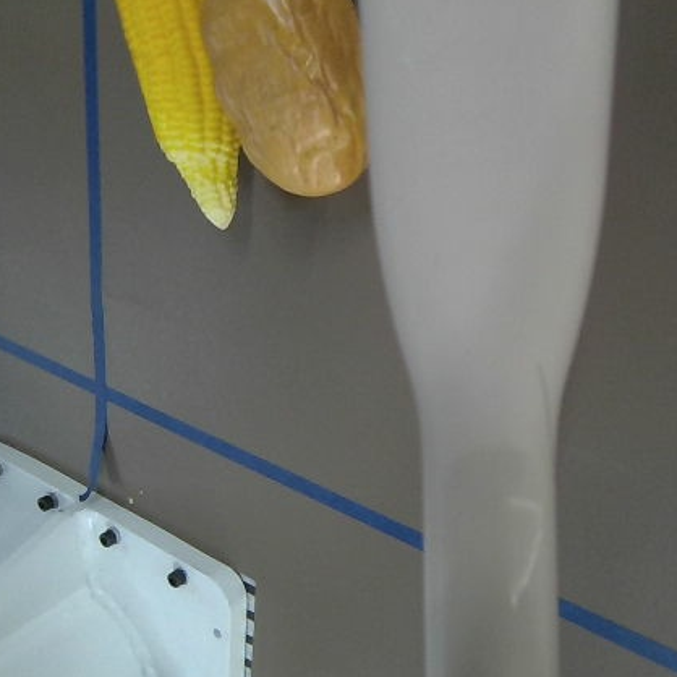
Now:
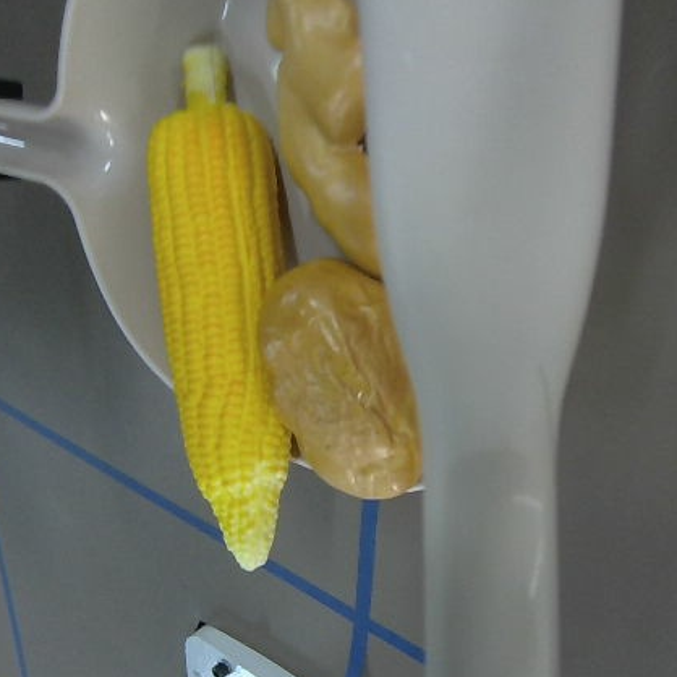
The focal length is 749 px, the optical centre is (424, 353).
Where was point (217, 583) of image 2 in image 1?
out of view
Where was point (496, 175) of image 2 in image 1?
out of view
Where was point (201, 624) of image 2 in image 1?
out of view
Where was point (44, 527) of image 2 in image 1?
out of view
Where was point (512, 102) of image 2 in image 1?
out of view
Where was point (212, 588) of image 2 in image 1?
out of view
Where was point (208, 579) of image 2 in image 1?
out of view
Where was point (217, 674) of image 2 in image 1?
out of view
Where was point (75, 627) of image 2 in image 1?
out of view
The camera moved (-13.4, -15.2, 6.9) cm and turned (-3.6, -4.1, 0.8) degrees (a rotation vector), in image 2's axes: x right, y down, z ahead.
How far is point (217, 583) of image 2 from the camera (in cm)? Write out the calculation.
Same point in image 1: out of view, so can't triangulate
Estimated depth ≈ 47.9 cm
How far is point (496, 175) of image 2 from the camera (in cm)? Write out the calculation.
Same point in image 1: out of view, so can't triangulate
Estimated depth ≈ 14.2 cm
